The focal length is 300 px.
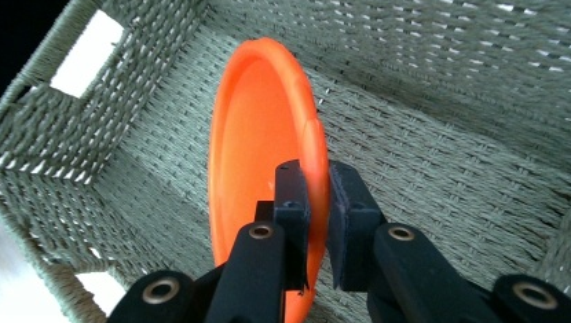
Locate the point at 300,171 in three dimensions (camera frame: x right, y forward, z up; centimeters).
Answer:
(0.5, 9.5, -0.3)

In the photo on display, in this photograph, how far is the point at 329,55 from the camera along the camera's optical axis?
27.5 centimetres

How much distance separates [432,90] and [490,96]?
0.039 metres

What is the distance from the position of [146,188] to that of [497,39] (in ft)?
1.032

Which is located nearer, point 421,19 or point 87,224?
point 421,19

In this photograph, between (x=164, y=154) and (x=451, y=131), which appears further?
(x=164, y=154)

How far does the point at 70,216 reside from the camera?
0.251 m

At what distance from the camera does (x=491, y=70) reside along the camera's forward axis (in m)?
0.191

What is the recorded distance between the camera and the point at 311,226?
0.285ft

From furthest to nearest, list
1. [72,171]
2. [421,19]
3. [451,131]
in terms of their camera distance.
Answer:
1. [72,171]
2. [451,131]
3. [421,19]

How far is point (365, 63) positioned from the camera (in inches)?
10.28

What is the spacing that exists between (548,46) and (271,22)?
0.731 ft

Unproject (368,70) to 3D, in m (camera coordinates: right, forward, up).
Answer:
(0.071, 0.259, 0.079)

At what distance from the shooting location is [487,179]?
8.23 inches

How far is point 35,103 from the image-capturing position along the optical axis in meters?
0.253

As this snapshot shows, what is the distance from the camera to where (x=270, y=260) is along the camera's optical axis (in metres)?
0.061

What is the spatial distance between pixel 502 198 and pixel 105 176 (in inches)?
14.63

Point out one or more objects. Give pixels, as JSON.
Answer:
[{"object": "orange plate", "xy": [257, 156]}]
